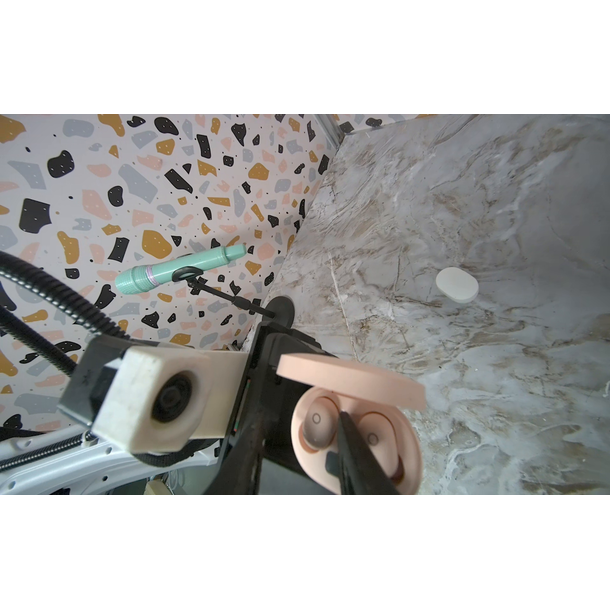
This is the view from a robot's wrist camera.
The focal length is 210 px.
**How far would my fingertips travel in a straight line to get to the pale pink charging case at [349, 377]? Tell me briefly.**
The pale pink charging case at [349, 377] lies roughly 1.6 inches from the fingertips.

